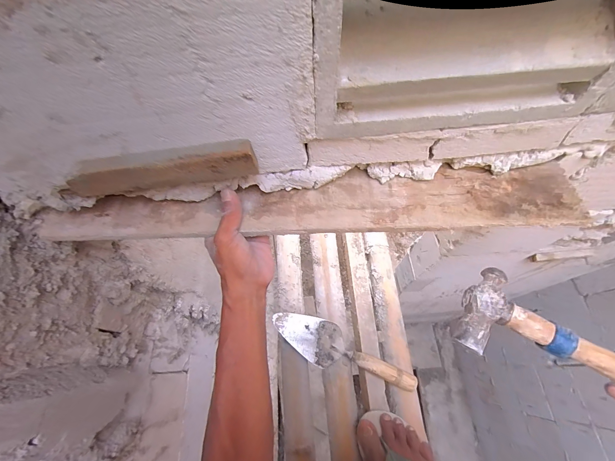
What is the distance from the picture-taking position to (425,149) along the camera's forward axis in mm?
332

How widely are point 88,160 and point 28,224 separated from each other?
0.178 meters

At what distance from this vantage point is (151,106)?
0.253 meters

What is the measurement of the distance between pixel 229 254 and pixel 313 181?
0.142m

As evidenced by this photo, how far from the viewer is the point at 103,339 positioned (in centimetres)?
49.0

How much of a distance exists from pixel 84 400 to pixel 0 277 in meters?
0.224

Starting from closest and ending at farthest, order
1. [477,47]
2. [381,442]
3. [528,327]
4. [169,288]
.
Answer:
[477,47]
[528,327]
[381,442]
[169,288]

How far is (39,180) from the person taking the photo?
341mm

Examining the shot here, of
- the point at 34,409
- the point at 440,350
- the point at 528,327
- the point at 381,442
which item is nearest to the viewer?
the point at 528,327

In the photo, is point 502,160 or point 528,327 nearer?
point 528,327

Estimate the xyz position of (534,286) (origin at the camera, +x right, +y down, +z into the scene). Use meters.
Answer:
(0.991, 0.245, 1.178)

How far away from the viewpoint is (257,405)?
0.315m

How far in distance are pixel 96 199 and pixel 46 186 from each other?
0.055 m

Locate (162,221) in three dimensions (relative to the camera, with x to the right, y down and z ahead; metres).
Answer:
(-0.200, -0.013, 0.373)

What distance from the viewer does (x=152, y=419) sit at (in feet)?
1.990

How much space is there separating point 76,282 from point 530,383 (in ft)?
5.829

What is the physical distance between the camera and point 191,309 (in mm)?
818

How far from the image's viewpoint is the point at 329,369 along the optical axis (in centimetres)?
53.7

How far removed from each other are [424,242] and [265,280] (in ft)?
1.938

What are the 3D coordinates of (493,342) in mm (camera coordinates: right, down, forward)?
(1042, 628, 1514)

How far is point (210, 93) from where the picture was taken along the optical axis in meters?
0.245

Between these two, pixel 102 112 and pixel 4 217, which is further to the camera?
pixel 4 217

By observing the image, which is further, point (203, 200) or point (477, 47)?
point (203, 200)
